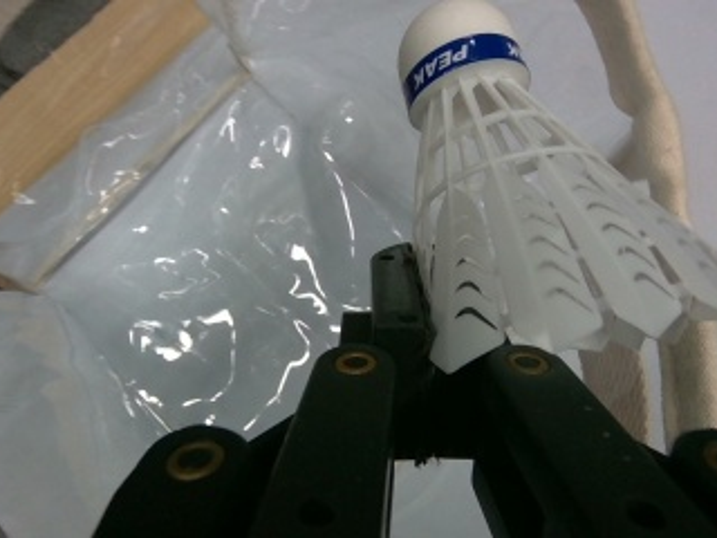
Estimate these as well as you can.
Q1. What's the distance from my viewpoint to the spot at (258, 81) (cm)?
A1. I'd say 33.4 cm.

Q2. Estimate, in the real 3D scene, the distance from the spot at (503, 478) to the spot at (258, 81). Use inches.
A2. I'd say 12.6 in.

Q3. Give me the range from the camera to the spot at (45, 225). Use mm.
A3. 320 mm or so.

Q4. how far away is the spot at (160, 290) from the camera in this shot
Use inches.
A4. Looks like 11.9 in.

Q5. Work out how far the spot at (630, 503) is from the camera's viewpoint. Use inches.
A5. 1.9 in from the camera.

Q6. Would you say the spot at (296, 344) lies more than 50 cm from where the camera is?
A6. Nope.

